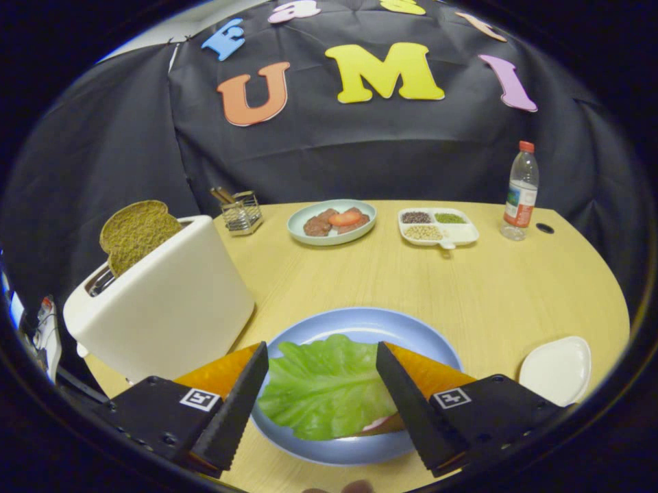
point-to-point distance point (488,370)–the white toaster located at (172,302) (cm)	32
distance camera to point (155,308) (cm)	14
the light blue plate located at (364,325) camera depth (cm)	23
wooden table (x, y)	(500,294)
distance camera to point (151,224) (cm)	17
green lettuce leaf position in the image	(323,387)
